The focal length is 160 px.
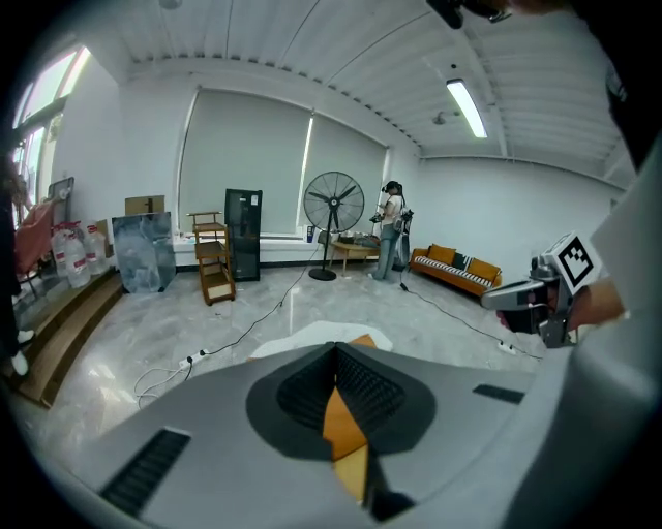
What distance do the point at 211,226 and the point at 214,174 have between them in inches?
43.05

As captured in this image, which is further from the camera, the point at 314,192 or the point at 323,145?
the point at 323,145

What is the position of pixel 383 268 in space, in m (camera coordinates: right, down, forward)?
(0.834, 0.027, 2.374)

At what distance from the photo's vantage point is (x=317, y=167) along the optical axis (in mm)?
2314

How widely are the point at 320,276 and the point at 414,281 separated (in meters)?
1.728

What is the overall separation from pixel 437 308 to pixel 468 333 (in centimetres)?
52.0

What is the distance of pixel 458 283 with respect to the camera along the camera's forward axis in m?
2.277

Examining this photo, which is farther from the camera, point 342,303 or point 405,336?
point 342,303

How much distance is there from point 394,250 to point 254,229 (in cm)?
201.4

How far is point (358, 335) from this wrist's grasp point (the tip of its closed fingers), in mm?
692

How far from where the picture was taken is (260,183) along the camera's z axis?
200.7cm

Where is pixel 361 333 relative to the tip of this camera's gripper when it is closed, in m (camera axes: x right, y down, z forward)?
(0.149, 0.281, 0.627)

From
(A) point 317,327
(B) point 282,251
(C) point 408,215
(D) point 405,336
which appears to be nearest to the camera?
(A) point 317,327

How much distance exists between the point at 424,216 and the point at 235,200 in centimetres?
374.0

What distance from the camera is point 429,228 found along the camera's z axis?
10.503 feet

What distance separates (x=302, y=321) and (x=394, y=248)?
181.7cm

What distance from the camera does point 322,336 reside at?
69.2 cm

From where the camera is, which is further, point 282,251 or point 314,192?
point 282,251

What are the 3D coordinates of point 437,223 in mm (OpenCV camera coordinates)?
(2397, -961, 3044)

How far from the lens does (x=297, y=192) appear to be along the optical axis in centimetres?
232.7

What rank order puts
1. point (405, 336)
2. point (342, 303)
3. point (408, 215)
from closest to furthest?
point (405, 336)
point (342, 303)
point (408, 215)

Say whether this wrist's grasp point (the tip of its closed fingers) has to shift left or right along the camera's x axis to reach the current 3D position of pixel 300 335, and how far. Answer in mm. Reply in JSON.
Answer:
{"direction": "left", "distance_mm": 144}

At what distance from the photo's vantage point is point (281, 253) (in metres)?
2.344

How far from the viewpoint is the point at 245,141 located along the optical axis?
1672 millimetres

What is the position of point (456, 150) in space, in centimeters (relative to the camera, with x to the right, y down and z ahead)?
(262.8, -241.8, 226.0)

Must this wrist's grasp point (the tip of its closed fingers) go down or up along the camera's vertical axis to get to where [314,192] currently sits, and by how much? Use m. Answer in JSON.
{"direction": "up", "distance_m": 0.998}

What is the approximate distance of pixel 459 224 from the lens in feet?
8.598
